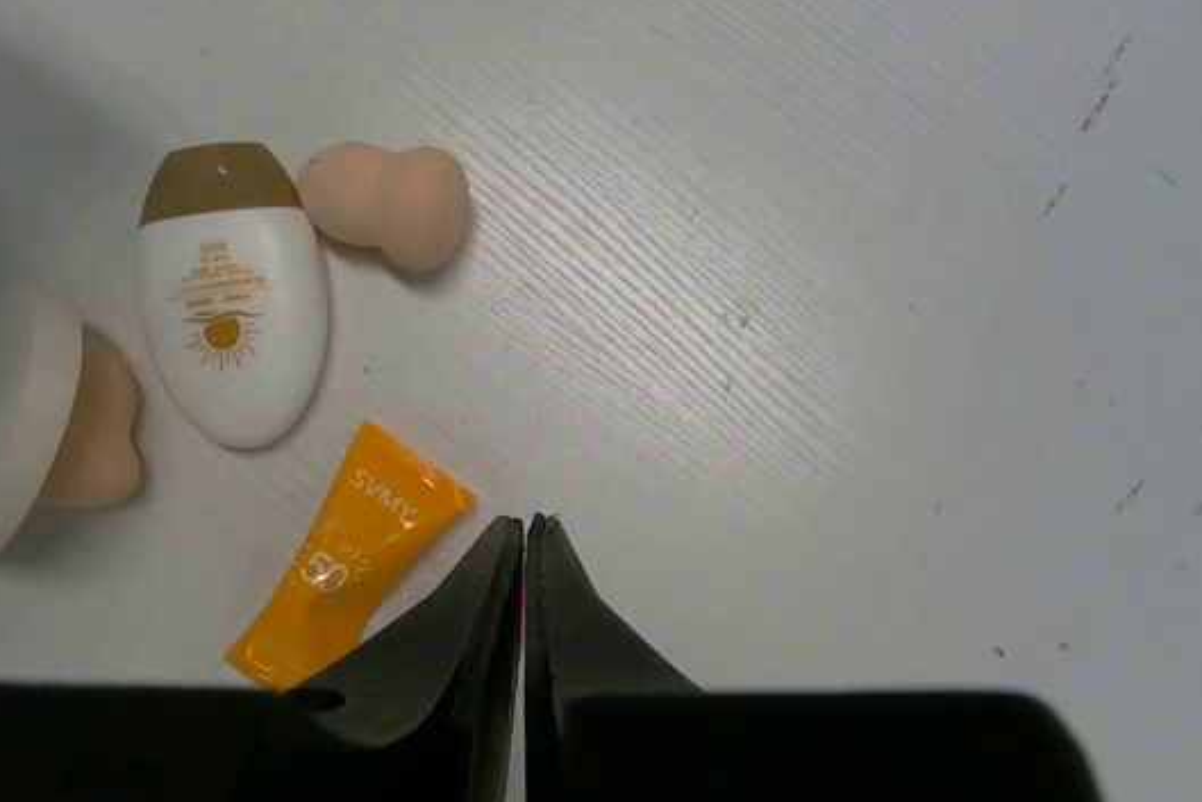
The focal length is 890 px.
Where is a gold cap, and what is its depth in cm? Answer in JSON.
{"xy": [223, 176], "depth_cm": 28.8}
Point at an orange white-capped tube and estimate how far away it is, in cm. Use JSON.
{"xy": [389, 505], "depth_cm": 28.9}
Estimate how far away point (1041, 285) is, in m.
0.30
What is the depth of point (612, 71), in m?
0.31
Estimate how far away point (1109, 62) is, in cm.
30.5
